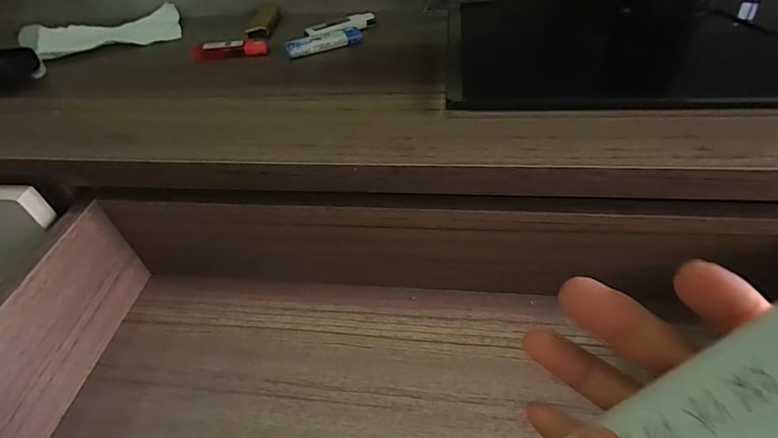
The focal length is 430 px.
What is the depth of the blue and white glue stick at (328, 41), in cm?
45.0
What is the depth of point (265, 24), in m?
0.497
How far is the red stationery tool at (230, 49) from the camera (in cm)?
45.3
